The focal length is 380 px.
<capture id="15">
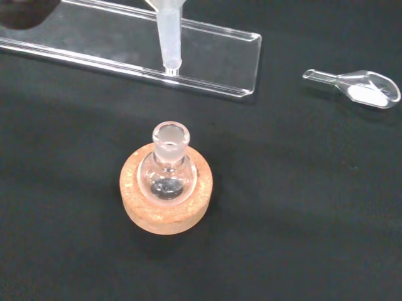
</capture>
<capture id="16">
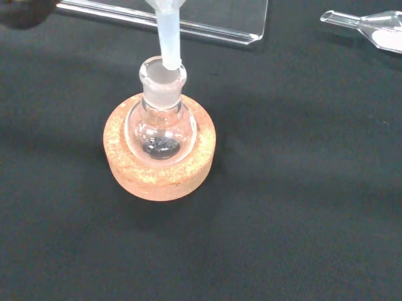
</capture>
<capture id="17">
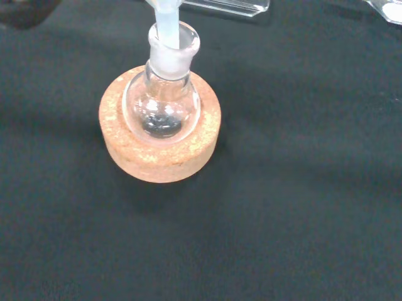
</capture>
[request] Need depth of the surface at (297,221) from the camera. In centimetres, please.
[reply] Around 24.9 centimeters.
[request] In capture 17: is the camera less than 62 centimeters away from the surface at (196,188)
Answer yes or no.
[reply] Yes.
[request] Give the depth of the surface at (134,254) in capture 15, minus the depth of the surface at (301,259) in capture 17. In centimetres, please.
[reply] 7.2 centimeters.
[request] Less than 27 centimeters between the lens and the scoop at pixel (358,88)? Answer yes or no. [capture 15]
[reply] No.
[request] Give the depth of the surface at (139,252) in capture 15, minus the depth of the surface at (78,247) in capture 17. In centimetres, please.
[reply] 8.5 centimeters.
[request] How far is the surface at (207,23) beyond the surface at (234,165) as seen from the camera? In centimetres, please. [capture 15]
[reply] Around 10.1 centimeters.
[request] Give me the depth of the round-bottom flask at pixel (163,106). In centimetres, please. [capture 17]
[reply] Around 22.4 centimeters.
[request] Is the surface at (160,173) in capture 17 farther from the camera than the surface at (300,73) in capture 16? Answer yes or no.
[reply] No.
